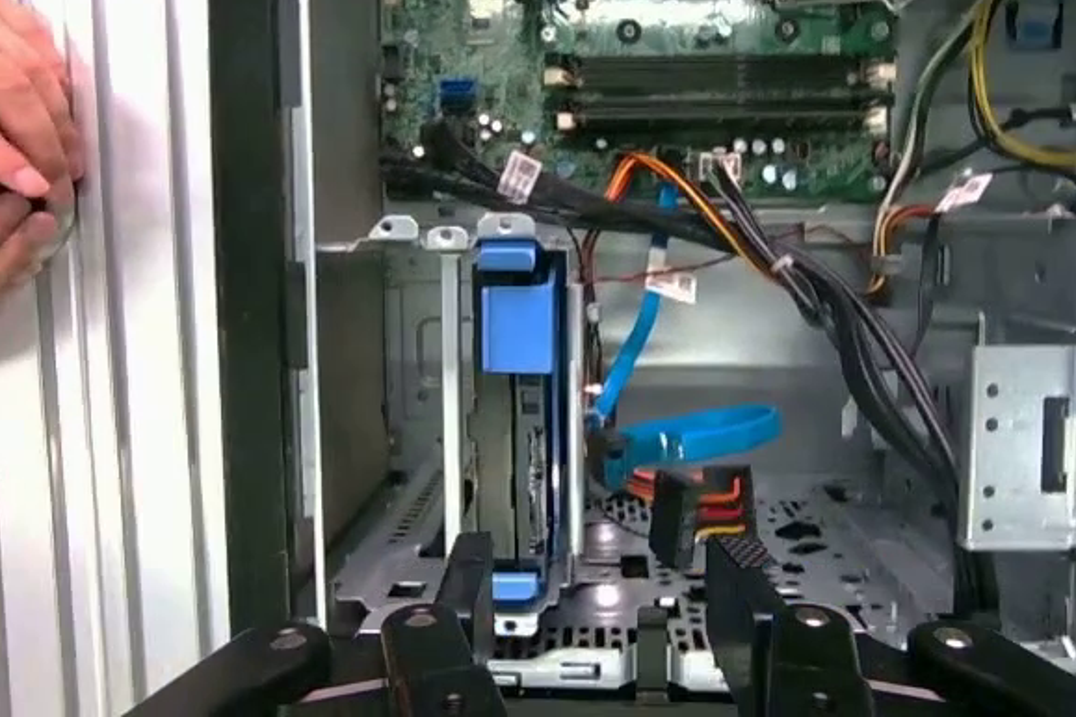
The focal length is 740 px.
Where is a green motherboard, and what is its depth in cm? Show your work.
Position in the image: (630, 30)
Edge pixels: (383, 14), (892, 14)
Apparent span = 892 - 383 = 509 px
Actual span ≈ 24.4 cm
Depth = focal length · actual span / apparent span = 740 · 24.4 / 509 = 35.5 cm
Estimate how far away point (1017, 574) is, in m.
0.24
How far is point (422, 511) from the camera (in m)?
0.31
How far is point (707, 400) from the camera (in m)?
0.38
